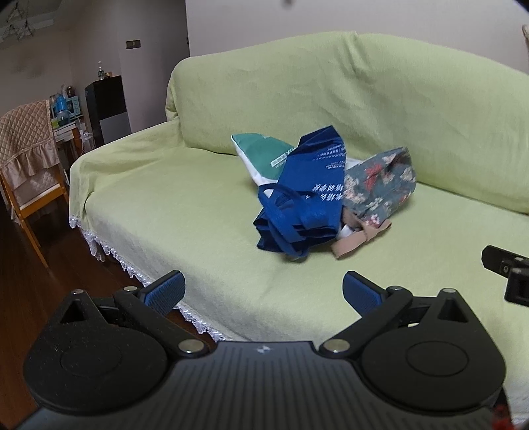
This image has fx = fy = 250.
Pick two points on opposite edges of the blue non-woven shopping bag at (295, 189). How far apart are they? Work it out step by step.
Real span ≈ 15.2 cm
Edges: (259, 187), (341, 193)
Span in pixels = √((341 - 259)² + (193 - 187)²) = 82 px
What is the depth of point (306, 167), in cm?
55.5
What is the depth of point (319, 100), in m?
0.70
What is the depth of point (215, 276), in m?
0.43
